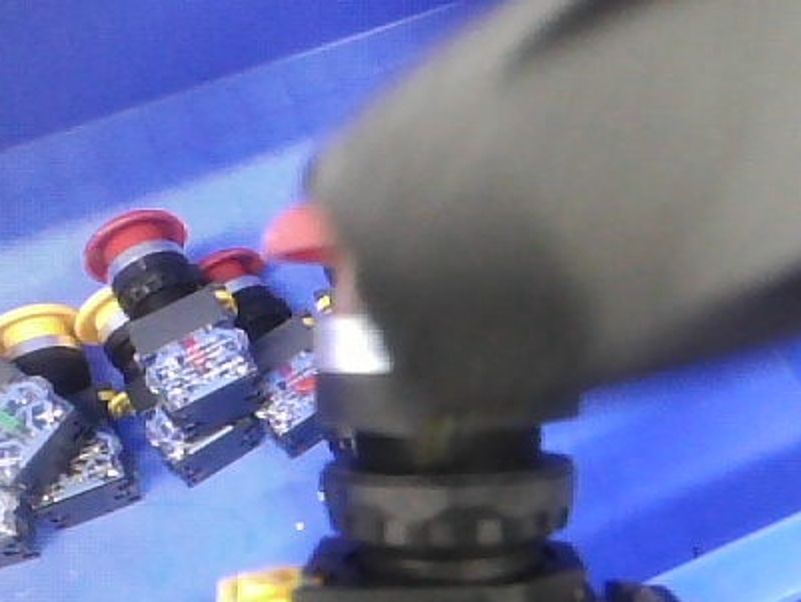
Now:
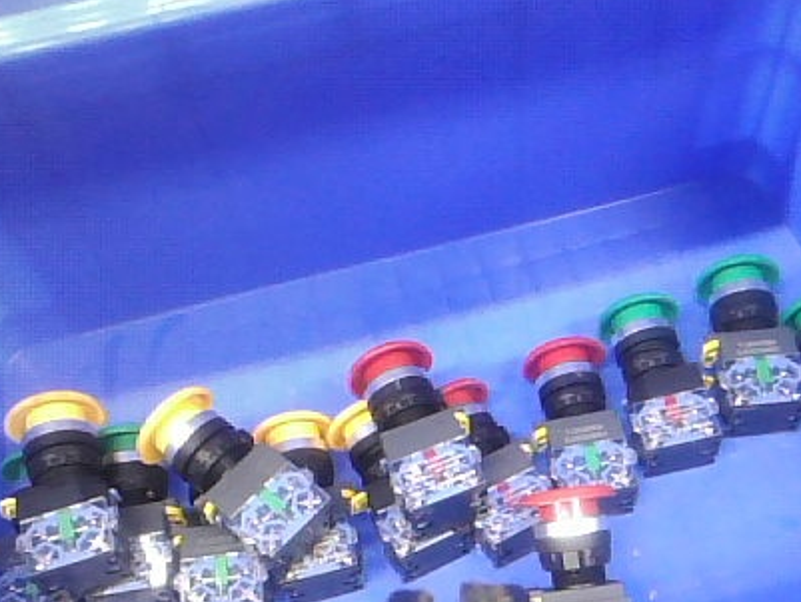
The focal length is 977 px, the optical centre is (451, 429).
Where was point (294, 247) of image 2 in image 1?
[10, 103]
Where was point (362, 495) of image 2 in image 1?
[122, 395]
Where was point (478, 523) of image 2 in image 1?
[260, 413]
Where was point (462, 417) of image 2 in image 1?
[224, 294]
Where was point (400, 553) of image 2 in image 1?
[174, 456]
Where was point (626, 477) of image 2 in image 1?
hidden
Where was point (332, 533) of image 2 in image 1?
[90, 444]
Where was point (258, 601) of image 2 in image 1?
[10, 532]
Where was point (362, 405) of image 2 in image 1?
[108, 290]
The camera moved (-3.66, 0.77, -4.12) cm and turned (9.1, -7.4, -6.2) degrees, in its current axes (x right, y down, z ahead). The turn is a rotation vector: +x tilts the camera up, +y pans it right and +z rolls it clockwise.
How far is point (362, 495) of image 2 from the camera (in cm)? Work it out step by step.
Same point in image 1: (122, 395)
Lens distortion: small
Without the rotation = (122, 395) rotated by (-9.1, 7.4, 6.2) degrees = (253, 521)
Parallax in x = 253 - 362 = -109 px
Pixels from centre = 253 - 451 = -198 px
Depth = (focal length × move right - pixels from centre × move ahead) / parallax = (977 × (-3.66) - (-198) × (-4.12)) / (-109) = (-3575.82 - 815.76) / (-109) = -4391.58 / (-109) = 40.3 cm
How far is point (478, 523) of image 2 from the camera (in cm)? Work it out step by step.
Same point in image 1: (260, 413)
Lens distortion: small
Without the rotation = (260, 413) rotated by (-9.1, 7.4, 6.2) degrees = (382, 554)
Parallax in x = 382 - 478 = -96 px
Pixels from centre = 382 - 451 = -69 px
Depth = (focal length × move right - pixels from centre × move ahead) / parallax = (977 × (-3.66) - (-69) × (-4.12)) / (-96) = (-3575.82 - 284.28) / (-96) = -3860.1 / (-96) = 40.2 cm
